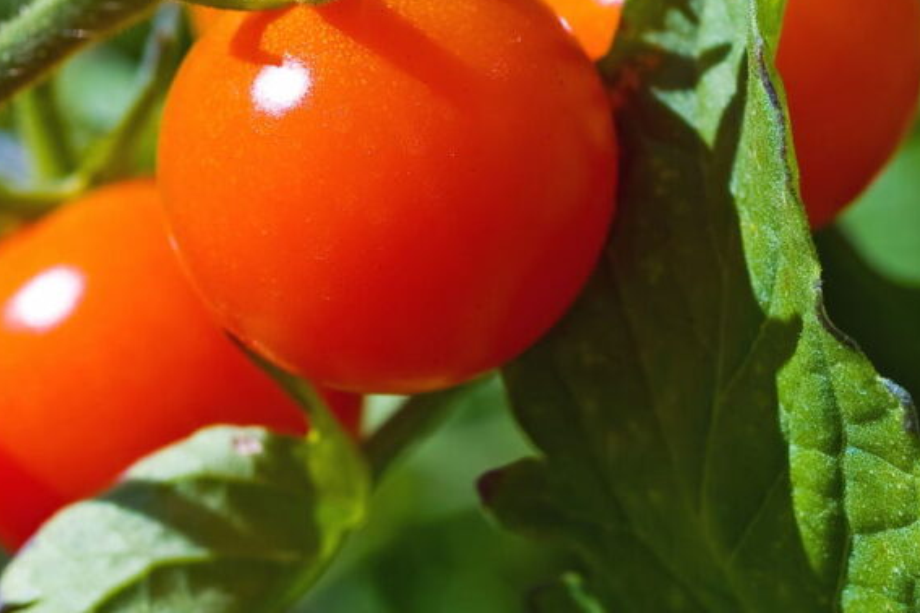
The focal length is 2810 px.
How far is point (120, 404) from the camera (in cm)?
18.2
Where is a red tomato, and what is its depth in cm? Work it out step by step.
Position in the image: (391, 174)
Edges: (172, 227), (610, 125)
Apparent size = √((610 − 172)² + (227 − 125)²) = 450 px
True size ≈ 2.5 cm
Depth = focal length × true size ÷ apparent size = 2810 × 2.5 ÷ 450 = 15.6 cm
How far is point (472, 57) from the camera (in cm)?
15.8
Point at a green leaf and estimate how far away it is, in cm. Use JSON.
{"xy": [198, 527], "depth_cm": 17.2}
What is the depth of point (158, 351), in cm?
18.2
